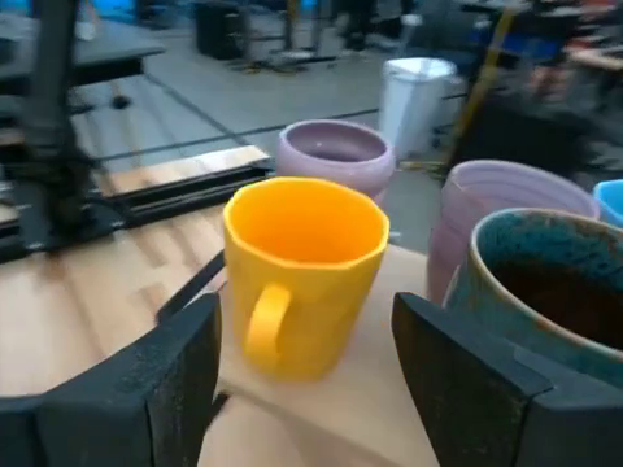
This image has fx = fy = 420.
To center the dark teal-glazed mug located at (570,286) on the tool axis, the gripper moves 6 inches to the right and 2 inches down.
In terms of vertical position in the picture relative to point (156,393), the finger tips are further up.
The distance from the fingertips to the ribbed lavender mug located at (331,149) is 9 inches.
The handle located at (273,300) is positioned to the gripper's left.
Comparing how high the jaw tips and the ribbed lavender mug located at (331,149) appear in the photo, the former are lower.
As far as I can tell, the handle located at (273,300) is 7 inches from the camera.
